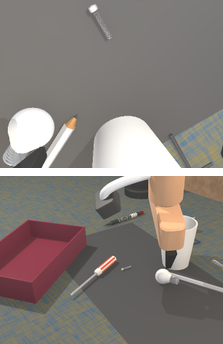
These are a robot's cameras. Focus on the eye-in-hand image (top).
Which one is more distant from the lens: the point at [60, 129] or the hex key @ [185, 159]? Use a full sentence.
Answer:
Between the point at [60, 129] and the hex key @ [185, 159], the more distant from the lens is the hex key @ [185, 159].
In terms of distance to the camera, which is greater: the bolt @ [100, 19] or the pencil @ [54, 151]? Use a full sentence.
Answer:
Checking the bolt @ [100, 19] against the pencil @ [54, 151], the farther from the camera turns out to be the pencil.
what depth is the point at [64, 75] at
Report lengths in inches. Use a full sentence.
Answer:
The photo places the point at [64, 75] at a depth of 5.1 in.
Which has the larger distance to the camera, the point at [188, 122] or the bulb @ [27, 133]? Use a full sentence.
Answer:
Between the point at [188, 122] and the bulb @ [27, 133], the one lying at greater depth is the point at [188, 122].
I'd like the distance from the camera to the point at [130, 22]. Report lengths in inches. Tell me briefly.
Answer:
The depth of the point at [130, 22] is 4.8 in.
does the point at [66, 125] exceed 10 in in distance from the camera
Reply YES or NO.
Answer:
NO
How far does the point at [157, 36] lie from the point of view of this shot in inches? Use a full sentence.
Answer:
The point at [157, 36] lies at roughly 5.0 in from the camera.
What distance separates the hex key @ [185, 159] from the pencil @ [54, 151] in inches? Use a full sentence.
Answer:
The 3D distance between the hex key @ [185, 159] and the pencil @ [54, 151] comes to 4.5 in.
